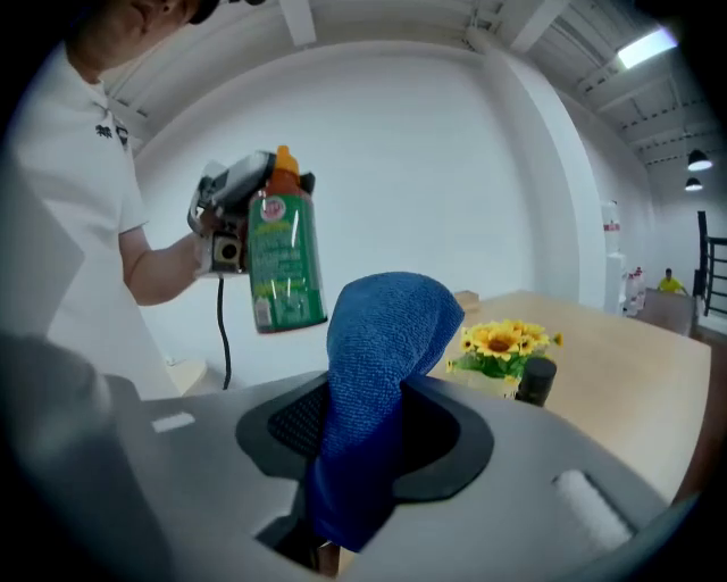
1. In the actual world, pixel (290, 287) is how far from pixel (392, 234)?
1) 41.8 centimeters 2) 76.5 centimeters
2)
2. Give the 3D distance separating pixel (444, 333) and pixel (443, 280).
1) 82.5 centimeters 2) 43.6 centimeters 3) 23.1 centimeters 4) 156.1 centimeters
1)
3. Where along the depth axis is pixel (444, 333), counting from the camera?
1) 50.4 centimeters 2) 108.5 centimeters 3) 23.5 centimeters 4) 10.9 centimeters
4)
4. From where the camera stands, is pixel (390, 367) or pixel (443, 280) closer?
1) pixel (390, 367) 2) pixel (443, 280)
1)
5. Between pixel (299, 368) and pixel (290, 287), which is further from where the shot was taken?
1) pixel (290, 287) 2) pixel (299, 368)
2)
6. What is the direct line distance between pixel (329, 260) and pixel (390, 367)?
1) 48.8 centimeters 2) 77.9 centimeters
2)
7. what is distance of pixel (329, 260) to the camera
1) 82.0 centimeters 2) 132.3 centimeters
1)
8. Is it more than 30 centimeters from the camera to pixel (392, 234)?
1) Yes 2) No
1)
